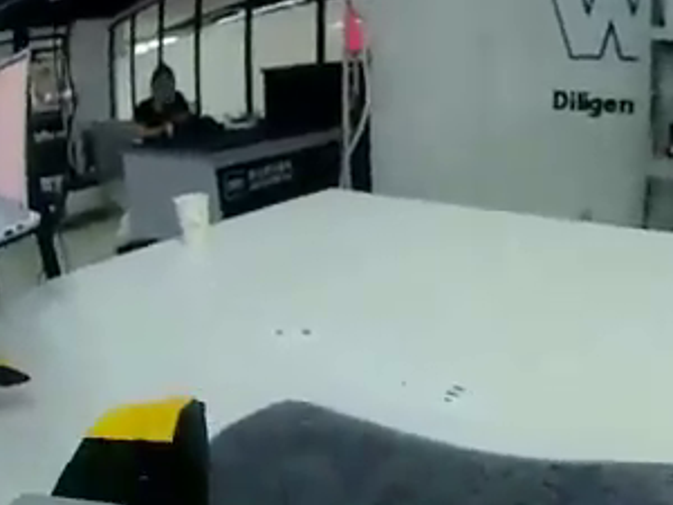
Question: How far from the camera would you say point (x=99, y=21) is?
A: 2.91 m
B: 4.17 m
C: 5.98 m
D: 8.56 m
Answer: C

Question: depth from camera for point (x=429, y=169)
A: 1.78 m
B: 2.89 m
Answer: B

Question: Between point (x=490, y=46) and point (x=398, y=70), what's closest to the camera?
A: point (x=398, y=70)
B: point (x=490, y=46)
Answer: B

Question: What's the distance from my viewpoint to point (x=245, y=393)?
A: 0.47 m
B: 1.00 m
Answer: A

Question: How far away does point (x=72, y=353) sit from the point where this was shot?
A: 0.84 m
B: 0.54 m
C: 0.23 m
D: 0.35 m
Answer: B

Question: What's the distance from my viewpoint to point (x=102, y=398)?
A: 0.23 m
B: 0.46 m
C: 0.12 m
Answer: B

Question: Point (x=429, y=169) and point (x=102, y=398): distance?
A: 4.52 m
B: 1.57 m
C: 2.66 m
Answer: C

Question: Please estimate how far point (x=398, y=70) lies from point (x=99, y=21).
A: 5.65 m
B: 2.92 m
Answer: A

